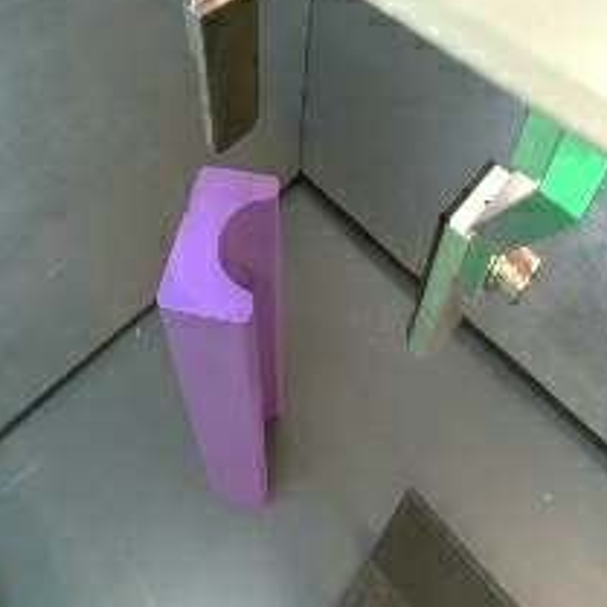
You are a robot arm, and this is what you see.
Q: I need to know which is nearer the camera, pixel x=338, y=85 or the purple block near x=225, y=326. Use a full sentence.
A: Checking pixel x=338, y=85 against the purple block near x=225, y=326, the one with less depth is the purple block near x=225, y=326.
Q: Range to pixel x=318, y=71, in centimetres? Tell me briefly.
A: In camera coordinates, pixel x=318, y=71 has a depth of 40.2 cm.
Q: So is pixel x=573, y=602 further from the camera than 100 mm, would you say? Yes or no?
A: yes
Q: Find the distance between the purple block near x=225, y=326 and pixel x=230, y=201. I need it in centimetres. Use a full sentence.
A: The estimated distance from pixel x=230, y=201 to the purple block near x=225, y=326 is 4.5 cm.
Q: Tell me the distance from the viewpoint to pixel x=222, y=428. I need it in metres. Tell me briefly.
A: Along the camera's viewing axis, pixel x=222, y=428 is 0.216 m out.
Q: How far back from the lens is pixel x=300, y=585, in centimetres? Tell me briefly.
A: The range from the camera to pixel x=300, y=585 is 26.0 cm.
